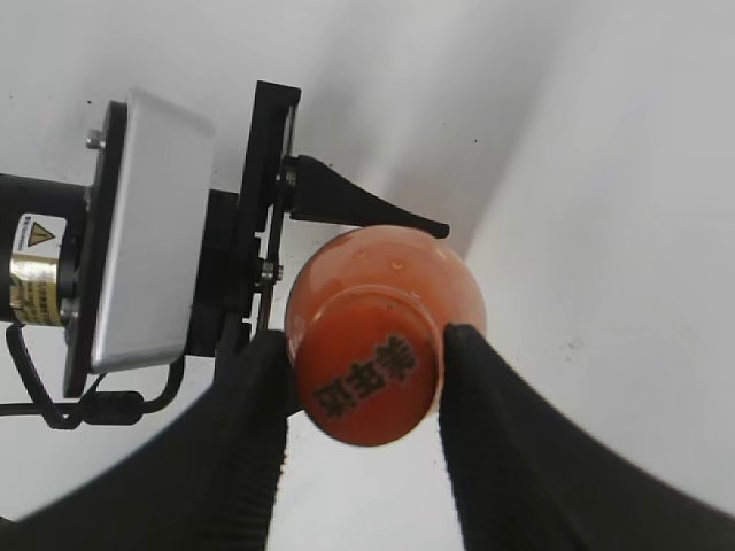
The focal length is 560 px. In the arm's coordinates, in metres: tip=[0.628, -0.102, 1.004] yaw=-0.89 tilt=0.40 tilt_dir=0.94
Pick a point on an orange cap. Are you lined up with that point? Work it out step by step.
Orange cap: at (365, 364)
Where the gripper would land: (364, 372)
Gap right in the picture ≈ 0.000 m
Gap up in the picture ≈ 0.004 m
Picture right, in the arm's axes = (cos(yaw), sin(yaw)) = (cos(-0.89), sin(-0.89)) = (0.629, -0.777)
Picture up, in the arm's axes = (-sin(yaw), cos(yaw)) = (0.777, 0.629)
Move = gap right · picture right + gap up · picture up = 0.000 · (0.629, -0.777) + 0.004 · (0.777, 0.629) = (0.003, 0.003) m
Goal = tip + move = (0.628, -0.102) + (0.003, 0.003) = (0.631, -0.099) m
Length of the move = √(0.003² + 0.003²) = 0.004 m
Lined up (within 0.02 m)? 0.004 < 0.02, so yes
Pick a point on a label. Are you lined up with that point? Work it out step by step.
Label: at (37, 243)
Where the gripper would land: (364, 372)
Gap right in the picture ≈ -0.125 m
Gap up in the picture ≈ 0.027 m
Picture right, in the arm's axes = (cos(yaw), sin(yaw)) = (cos(-0.89), sin(-0.89)) = (0.629, -0.777)
Picture up, in the arm's axes = (-sin(yaw), cos(yaw)) = (0.777, 0.629)
Move = gap right · picture right + gap up · picture up = -0.125 · (0.629, -0.777) + 0.027 · (0.777, 0.629) = (-0.058, 0.114) m
Goal = tip + move = (0.628, -0.102) + (-0.058, 0.114) = (0.570, 0.012) m
Length of the move = √((-0.058)² + 0.114²) = 0.128 m
Lined up (within 0.02 m)? 0.128 ≥ 0.02, so no
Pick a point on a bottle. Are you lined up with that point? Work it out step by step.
Bottle: at (373, 299)
Where the gripper would land: (364, 372)
Gap right in the picture ≈ 0.002 m
Gap up in the picture ≈ 0.017 m
Picture right, in the arm's axes = (cos(yaw), sin(yaw)) = (cos(-0.89), sin(-0.89)) = (0.629, -0.777)
Picture up, in the arm's axes = (-sin(yaw), cos(yaw)) = (0.777, 0.629)
Move = gap right · picture right + gap up · picture up = 0.002 · (0.629, -0.777) + 0.017 · (0.777, 0.629) = (0.014, 0.009) m
Goal = tip + move = (0.628, -0.102) + (0.014, 0.009) = (0.642, -0.093) m
Length of the move = √(0.014² + 0.009²) = 0.017 m
Lined up (within 0.02 m)? 0.017 < 0.02, so yes
